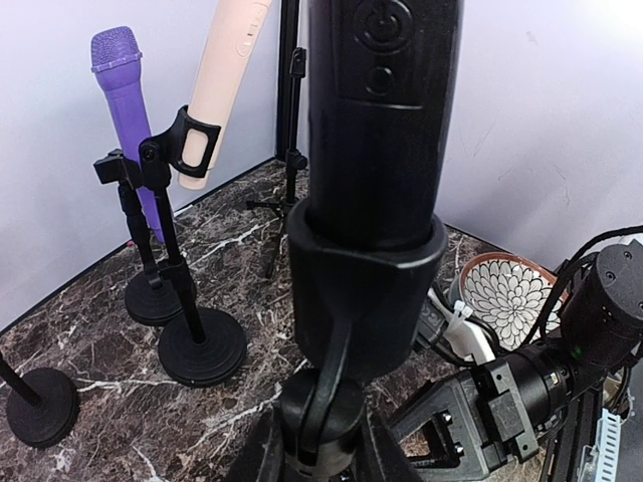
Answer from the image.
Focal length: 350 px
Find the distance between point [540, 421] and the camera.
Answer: 159 mm.
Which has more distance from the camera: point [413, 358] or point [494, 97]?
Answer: Point [494, 97].
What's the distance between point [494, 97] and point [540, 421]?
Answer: 571 mm.
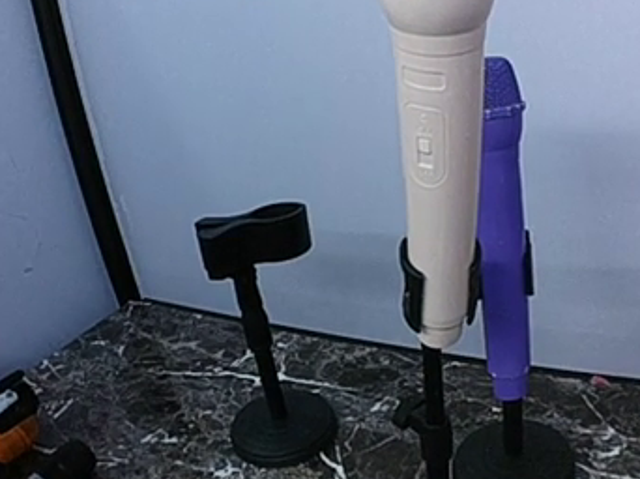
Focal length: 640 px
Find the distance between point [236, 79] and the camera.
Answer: 736 mm.
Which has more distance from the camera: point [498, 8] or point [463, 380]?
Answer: Point [463, 380].
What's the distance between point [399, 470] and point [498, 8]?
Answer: 431 mm.
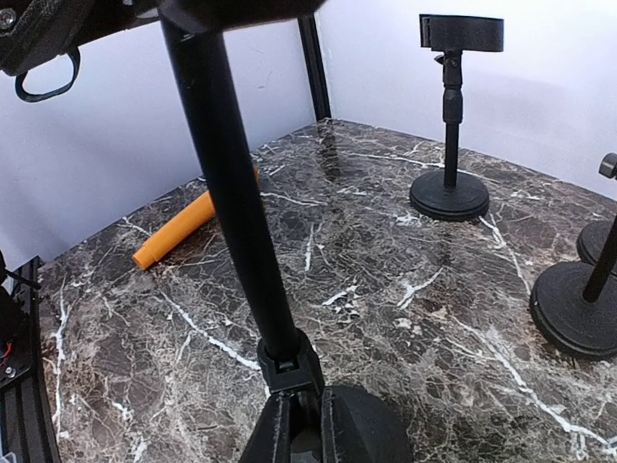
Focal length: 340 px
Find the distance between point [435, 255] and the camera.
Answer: 353 mm.
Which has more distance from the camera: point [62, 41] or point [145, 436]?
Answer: Point [145, 436].
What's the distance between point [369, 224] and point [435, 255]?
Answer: 97 mm.
